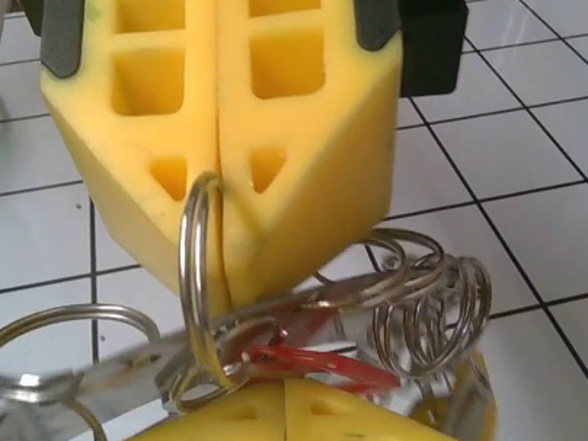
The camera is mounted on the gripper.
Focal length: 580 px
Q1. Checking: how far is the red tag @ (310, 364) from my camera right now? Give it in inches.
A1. Roughly 3.5 in

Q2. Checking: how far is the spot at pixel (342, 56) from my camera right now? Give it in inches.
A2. Roughly 3.0 in

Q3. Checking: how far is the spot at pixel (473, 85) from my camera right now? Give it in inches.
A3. Roughly 22.3 in

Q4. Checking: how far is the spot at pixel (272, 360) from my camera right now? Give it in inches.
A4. Roughly 3.3 in

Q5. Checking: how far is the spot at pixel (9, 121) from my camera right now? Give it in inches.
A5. Roughly 20.6 in

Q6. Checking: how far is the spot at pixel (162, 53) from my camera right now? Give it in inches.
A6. Roughly 3.0 in

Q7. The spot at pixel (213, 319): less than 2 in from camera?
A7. No

